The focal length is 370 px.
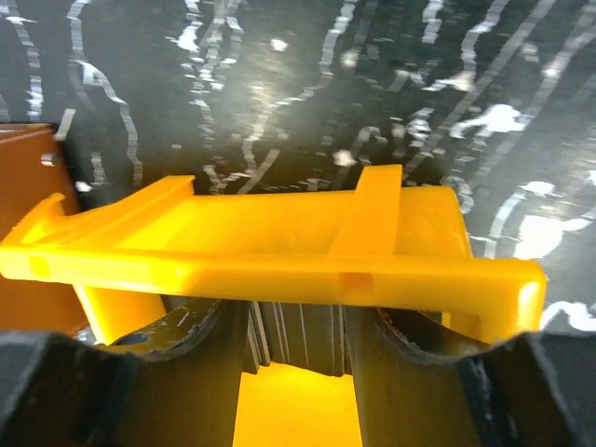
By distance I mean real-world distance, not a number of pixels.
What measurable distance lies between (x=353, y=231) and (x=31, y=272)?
3.62 inches

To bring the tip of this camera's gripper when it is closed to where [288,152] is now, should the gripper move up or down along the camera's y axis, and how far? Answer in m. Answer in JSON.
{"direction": "up", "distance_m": 0.050}

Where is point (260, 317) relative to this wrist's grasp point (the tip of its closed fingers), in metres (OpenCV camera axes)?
(-0.020, 0.028, 0.042)

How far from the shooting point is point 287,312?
186mm

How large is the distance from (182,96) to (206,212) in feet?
0.172

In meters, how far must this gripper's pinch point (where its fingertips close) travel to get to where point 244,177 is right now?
0.049

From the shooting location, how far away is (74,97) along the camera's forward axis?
0.165 meters

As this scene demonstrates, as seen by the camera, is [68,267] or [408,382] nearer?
[408,382]

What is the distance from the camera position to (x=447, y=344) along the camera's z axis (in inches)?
2.77

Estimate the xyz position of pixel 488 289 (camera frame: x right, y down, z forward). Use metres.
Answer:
(0.039, 0.013, 0.075)

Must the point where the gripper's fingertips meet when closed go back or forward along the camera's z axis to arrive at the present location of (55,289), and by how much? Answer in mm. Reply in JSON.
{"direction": "forward", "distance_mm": 34}

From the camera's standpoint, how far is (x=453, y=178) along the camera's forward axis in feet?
0.450

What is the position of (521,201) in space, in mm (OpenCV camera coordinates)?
(82, -10, 134)

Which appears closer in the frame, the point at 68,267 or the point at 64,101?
the point at 68,267

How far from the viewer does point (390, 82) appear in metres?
0.129

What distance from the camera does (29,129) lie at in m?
0.166

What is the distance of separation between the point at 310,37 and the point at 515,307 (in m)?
0.108

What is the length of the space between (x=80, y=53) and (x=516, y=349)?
0.615ft

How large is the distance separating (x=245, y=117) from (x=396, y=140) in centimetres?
6.1

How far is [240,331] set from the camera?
119 mm

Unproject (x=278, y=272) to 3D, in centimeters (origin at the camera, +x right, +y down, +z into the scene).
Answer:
(-0.5, 1.1, 8.6)

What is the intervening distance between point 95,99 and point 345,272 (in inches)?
5.78

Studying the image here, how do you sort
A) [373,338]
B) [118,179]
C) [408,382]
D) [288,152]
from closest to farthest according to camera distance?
[408,382], [373,338], [288,152], [118,179]

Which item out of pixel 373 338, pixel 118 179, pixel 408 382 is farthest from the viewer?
pixel 118 179

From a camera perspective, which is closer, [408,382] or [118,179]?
[408,382]

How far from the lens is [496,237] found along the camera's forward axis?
0.142 metres

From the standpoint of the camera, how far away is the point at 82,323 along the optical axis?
19.8 cm
